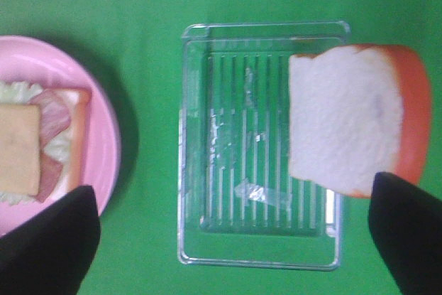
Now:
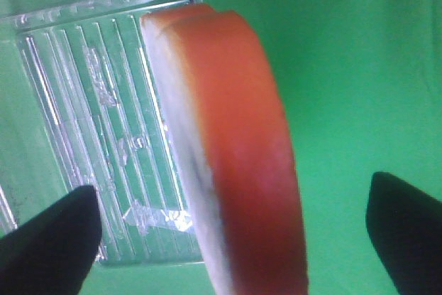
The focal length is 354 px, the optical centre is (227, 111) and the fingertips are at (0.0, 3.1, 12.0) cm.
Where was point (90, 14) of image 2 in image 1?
[256, 49]
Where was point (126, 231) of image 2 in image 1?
[232, 201]
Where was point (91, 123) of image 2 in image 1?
[232, 118]
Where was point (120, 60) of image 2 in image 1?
[265, 80]
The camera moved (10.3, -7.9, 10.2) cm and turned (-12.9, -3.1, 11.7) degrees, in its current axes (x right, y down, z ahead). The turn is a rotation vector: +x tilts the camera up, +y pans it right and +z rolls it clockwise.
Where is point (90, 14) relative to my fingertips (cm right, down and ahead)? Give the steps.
In image 1: (256, 49)
Lens distortion: small
Corrected for the turn = (256, 49) rotated by (12.9, 3.1, -11.7) degrees = (255, -45)
Disparity in x = 255 − 90 = 165 px
Pixels from centre = 255 − 227 = 28 px
Depth = (focal length × move right − pixels from centre × move ahead) / disparity = (354 × 10.3 − 28 × 10.2) / 165 = (3646.2 − 285.6) / 165 = 3360.6 / 165 = 20.4 cm
Right of the camera = (x − centre x) × depth / focal length = (90 − 227) × 20.4 / 354 = -7.9 cm
Down from the camera = (y − centre y) × depth / focal length = (14 − 111) × 20.4 / 354 = -5.6 cm
From the fingertips = (right, down, depth) − fingertips = (-7.9, -5.6, 20.4) − (0.0, 3.1, 12.0) = (-7.9, -8.7, 8.4) cm
Between the fingers? no
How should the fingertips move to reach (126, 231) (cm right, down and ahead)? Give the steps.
In image 1: (232, 201)
Lens distortion: small
Corrected for the turn = (232, 201) rotated by (12.9, 3.1, -11.7) degrees = (260, 115)
Disparity in x = 260 − 126 = 134 px
Pixels from centre = 260 − 227 = 33 px
Depth = (focal length × move right − pixels from centre × move ahead) / disparity = (354 × 10.3 − 33 × 10.2) / 134 = (3646.2 − 336.6) / 134 = 3309.6 / 134 = 24.7 cm
Right of the camera ≈ -7.0 cm
Down from the camera ≈ 8.2 cm
From the fingertips = (right, down, depth) − fingertips = (-7.0, 8.2, 24.7) − (0.0, 3.1, 12.0) = (-7.0, 5.1, 12.7) cm
Between the fingers? no
